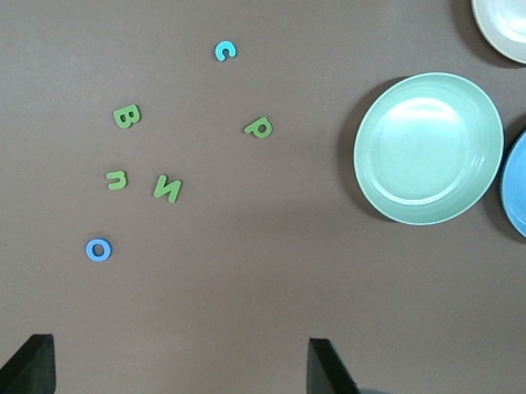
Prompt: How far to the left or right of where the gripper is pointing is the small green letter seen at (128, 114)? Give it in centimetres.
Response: 9 cm left

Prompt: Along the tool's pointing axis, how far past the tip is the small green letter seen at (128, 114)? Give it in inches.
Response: ~16 in

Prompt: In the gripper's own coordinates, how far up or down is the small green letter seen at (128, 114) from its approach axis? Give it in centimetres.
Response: 13 cm up

